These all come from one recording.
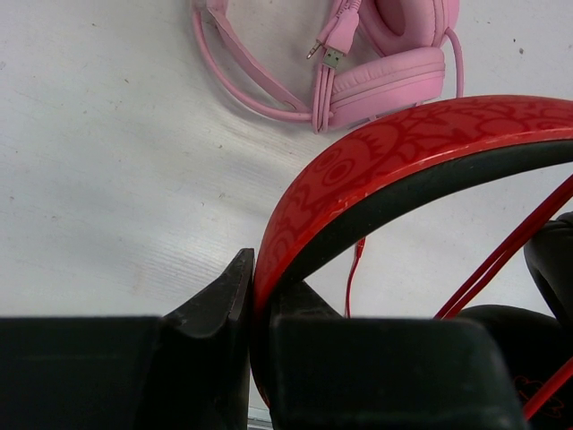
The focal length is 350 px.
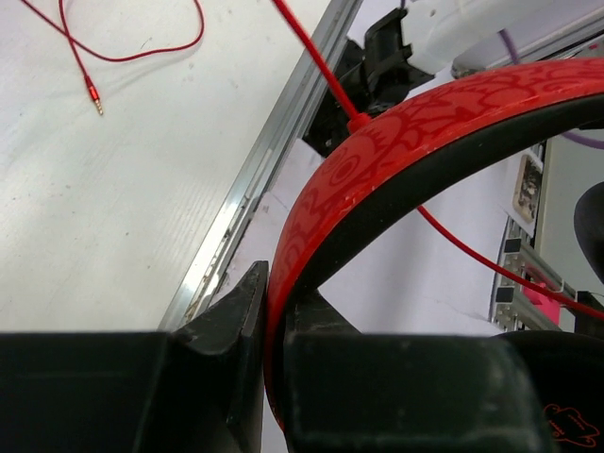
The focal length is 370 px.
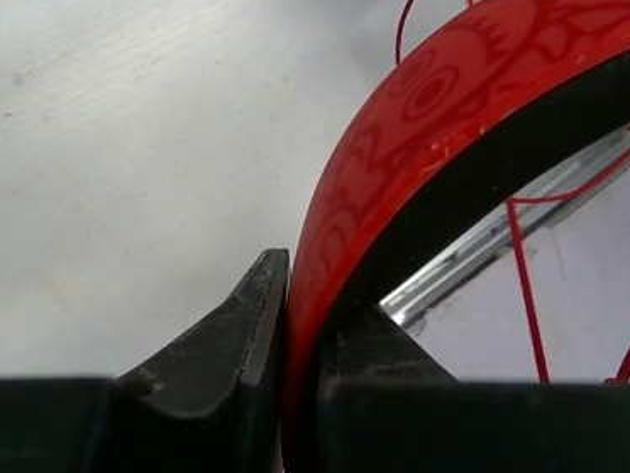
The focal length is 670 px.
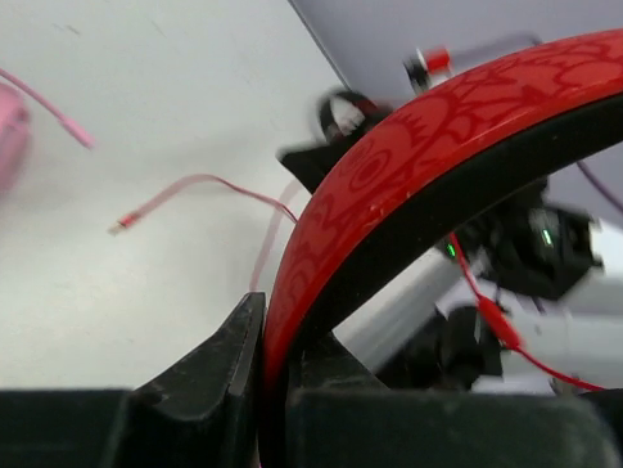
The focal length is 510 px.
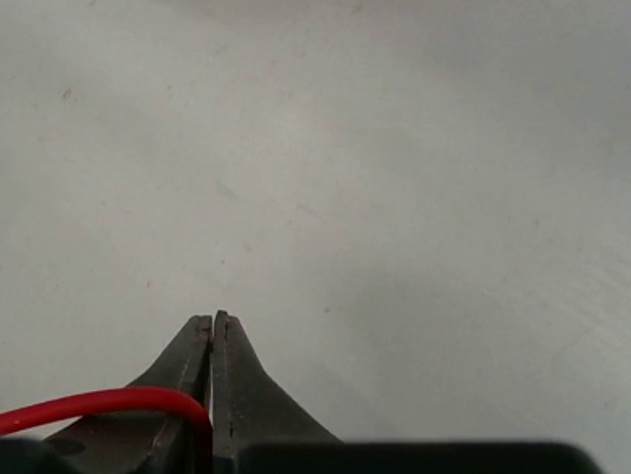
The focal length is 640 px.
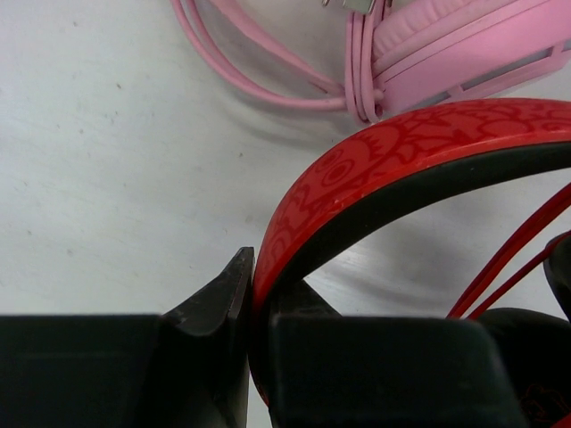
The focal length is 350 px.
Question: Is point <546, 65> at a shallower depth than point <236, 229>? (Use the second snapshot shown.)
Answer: Yes.

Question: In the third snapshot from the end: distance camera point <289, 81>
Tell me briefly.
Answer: Point <289, 81> appears at a camera distance of 0.754 m.

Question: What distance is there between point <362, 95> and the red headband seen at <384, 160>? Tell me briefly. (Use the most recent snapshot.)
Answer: From point <362, 95> to the red headband seen at <384, 160> it is 0.095 m.

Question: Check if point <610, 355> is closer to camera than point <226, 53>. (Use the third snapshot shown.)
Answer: No.

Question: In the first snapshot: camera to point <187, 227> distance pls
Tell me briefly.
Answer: In camera coordinates, point <187, 227> has a depth of 0.331 m.

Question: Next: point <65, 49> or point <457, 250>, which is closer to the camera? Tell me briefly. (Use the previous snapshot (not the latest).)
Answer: Weighing point <65, 49> against point <457, 250> for camera distance, the nearer is point <457, 250>.

